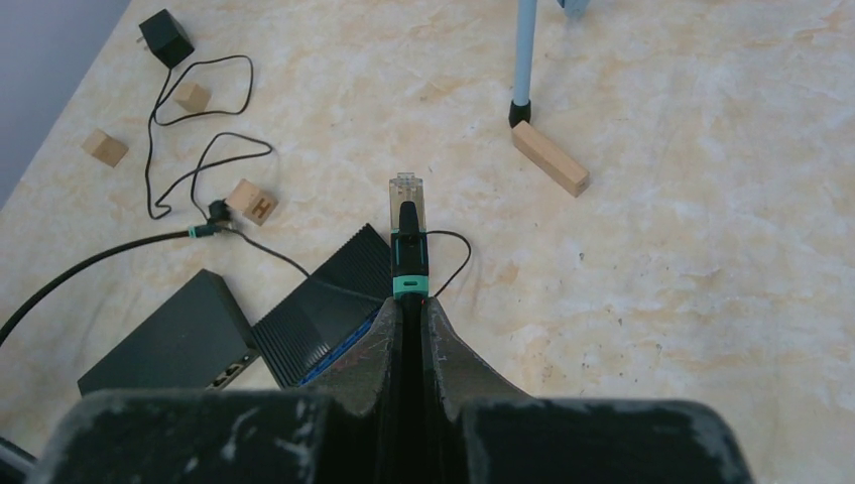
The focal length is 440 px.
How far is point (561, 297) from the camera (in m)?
0.33
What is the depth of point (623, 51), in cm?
39.5
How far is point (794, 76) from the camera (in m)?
0.34
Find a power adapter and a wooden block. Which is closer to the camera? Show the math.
Power adapter: at (164, 34), depth ~ 56.3 cm
Wooden block: at (532, 143), depth ~ 35.9 cm
Depths: 35.9 < 56.3
Closer to the camera: wooden block
